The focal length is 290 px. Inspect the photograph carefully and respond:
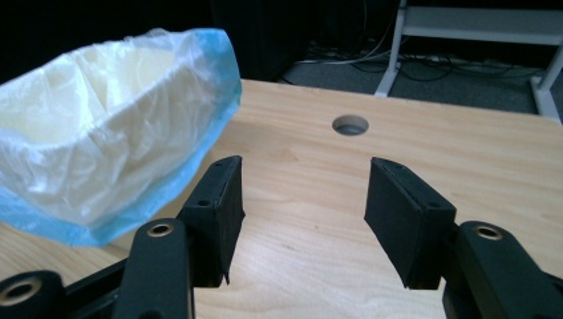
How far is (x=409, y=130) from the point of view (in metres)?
0.380

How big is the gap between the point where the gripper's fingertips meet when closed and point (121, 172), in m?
0.161

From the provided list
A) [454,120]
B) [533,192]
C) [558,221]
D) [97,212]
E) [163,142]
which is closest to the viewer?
[97,212]

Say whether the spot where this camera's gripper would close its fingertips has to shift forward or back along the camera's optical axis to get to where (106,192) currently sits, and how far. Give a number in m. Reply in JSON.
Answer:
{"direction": "forward", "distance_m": 0.092}

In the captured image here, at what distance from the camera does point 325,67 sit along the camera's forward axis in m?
1.947

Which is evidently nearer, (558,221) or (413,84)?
(558,221)

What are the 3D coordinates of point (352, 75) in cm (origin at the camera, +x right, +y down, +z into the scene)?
(46.0, -54.2, 183.1)

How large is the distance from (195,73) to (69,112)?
150mm

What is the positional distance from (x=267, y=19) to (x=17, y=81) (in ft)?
4.730

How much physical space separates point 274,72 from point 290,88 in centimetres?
134.4

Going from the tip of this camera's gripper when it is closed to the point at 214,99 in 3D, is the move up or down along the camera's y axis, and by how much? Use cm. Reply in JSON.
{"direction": "up", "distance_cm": 6.8}

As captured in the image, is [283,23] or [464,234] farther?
[283,23]

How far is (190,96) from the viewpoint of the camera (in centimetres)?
26.3

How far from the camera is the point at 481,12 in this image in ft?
5.004

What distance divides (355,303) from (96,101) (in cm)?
32.8

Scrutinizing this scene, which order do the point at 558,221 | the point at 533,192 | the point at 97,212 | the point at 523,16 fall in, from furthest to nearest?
the point at 523,16 > the point at 533,192 > the point at 558,221 > the point at 97,212

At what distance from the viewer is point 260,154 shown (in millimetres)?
375

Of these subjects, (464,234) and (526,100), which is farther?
(526,100)

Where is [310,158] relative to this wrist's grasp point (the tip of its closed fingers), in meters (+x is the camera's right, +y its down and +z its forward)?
(0.028, -0.010, 0.248)

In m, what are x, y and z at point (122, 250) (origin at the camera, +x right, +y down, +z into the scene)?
(-0.159, 0.091, 0.288)

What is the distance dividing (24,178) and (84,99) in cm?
14.6

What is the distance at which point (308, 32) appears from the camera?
6.688 feet

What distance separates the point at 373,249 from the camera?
264 millimetres

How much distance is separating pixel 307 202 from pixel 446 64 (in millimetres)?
1937

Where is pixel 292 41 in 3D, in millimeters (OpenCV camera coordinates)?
(81, -766, 1860)

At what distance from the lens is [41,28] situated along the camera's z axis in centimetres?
96.2

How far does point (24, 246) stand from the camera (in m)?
0.305
